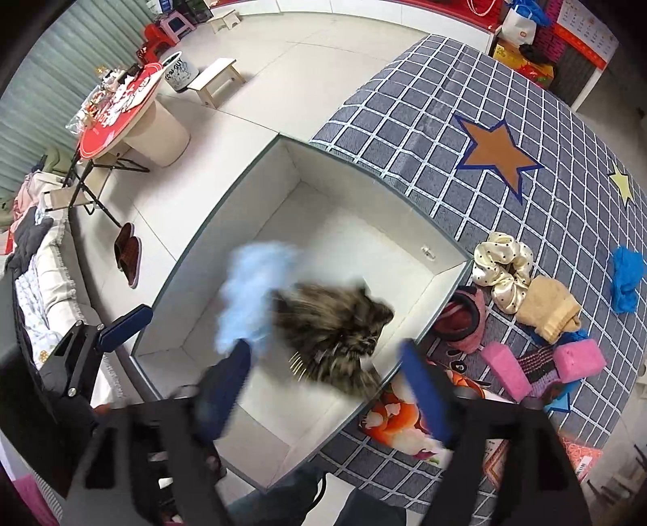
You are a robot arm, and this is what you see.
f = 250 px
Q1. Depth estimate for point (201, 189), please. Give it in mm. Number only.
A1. 995

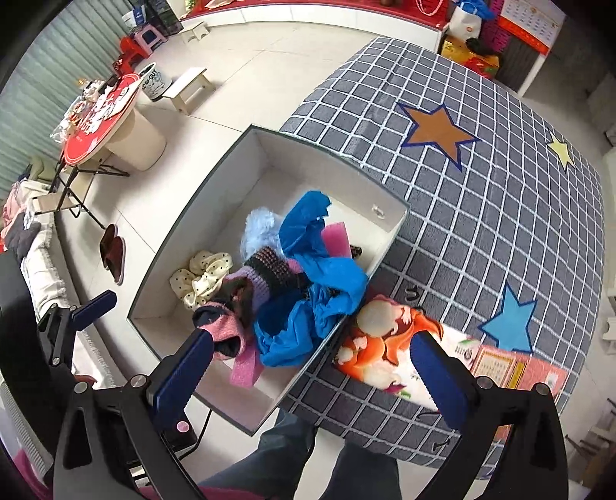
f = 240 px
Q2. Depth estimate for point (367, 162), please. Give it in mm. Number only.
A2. 318

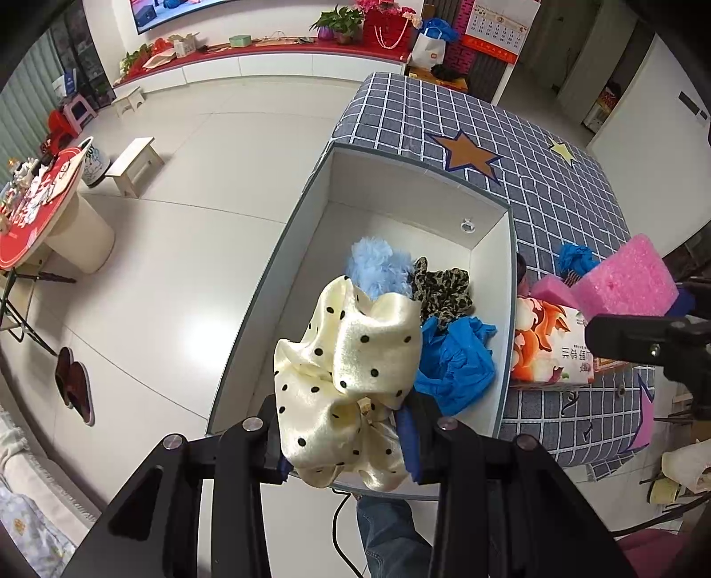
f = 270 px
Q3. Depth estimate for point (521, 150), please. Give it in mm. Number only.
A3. 433

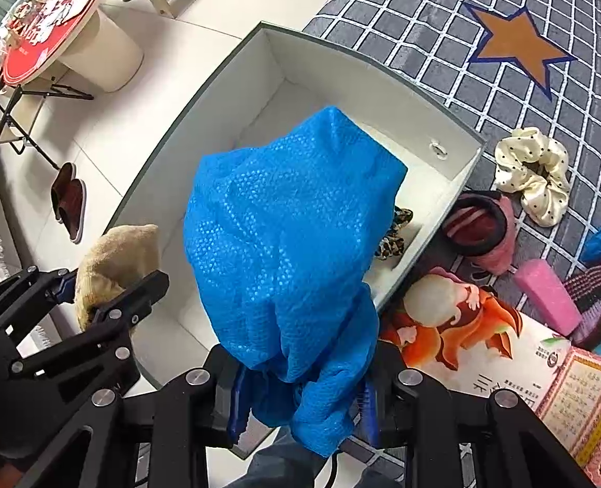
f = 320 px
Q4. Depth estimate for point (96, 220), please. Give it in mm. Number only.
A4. 1063

